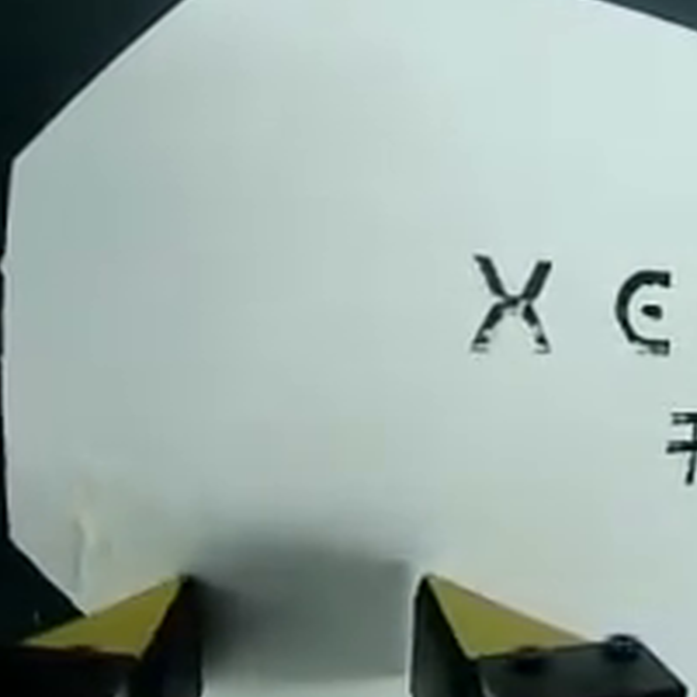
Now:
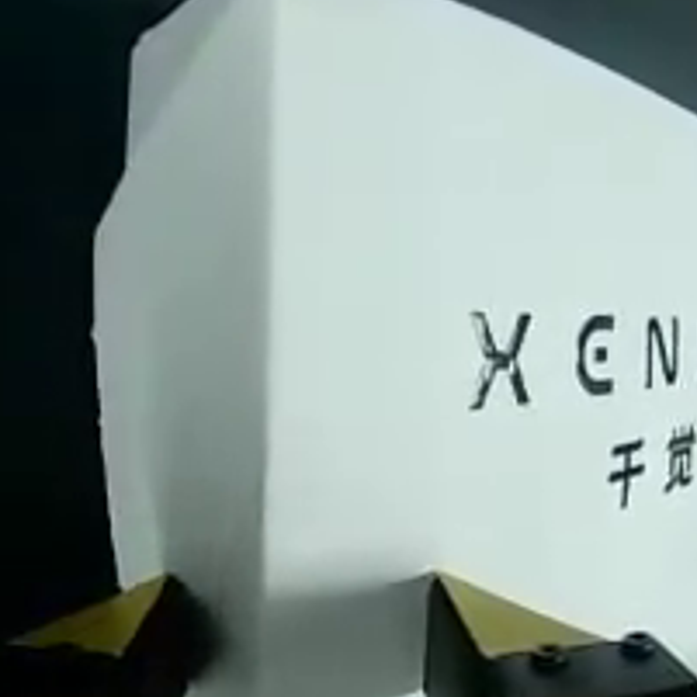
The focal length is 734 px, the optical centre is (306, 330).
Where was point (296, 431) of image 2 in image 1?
[304, 327]
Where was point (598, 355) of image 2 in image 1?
[647, 312]
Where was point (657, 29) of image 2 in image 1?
out of view
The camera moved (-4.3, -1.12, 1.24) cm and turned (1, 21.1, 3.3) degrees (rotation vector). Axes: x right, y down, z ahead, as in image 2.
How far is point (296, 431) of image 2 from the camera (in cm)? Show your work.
Match in image 1: (304, 327)
Lens distortion: small
Without the rotation = (304, 327) rotated by (-1, -21.1, -3.3) degrees = (21, 349)
Disparity in x = 21 - 296 = -275 px
Pixels from centre = 21 - 306 = -285 px
Depth = (focal length * move right - pixels from centre * move ahead) / disparity = (734 * (-4.3) - (-285) * 1.24) / (-275) = (-3156.2 - (-353.4)) / (-275) = -2802.8 / (-275) = 10.2 cm
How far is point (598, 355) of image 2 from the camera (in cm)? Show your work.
Match in image 1: (647, 312)
Lens distortion: too large to triangulate
Depth: about 14.3 cm
